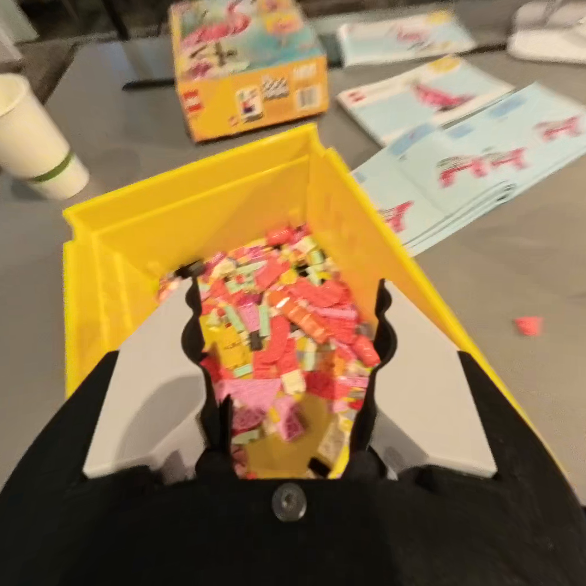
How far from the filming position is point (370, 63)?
1.533ft

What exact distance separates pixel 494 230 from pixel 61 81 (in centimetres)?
74.7

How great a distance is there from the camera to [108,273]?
0.237 m

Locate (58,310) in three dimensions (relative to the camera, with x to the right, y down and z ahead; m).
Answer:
(-0.251, 0.019, 0.303)

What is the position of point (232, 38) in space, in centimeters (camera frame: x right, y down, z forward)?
(-8.3, -35.0, 41.4)

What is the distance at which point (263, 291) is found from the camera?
28.2 cm

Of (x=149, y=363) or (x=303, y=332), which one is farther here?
(x=303, y=332)

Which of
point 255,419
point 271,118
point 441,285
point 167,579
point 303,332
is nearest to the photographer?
point 167,579

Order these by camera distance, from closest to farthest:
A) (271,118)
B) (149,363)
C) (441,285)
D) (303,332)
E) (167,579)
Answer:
(167,579) → (149,363) → (303,332) → (441,285) → (271,118)

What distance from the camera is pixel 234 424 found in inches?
8.76

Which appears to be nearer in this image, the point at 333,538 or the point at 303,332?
the point at 333,538

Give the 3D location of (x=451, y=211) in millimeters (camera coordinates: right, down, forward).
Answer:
(162, -82, 297)

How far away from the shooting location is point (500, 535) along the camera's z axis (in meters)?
0.047

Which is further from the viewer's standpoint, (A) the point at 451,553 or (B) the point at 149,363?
(B) the point at 149,363

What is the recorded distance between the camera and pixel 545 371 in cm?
23.2

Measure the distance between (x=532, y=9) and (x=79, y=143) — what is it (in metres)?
0.753

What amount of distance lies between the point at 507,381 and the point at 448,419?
0.219m

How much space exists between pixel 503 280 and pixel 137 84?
623mm

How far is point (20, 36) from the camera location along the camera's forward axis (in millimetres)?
2483

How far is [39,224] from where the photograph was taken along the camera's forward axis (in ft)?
1.206

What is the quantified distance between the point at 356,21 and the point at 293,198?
472mm

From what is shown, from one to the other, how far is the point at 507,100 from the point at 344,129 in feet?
0.720

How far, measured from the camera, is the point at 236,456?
0.713ft
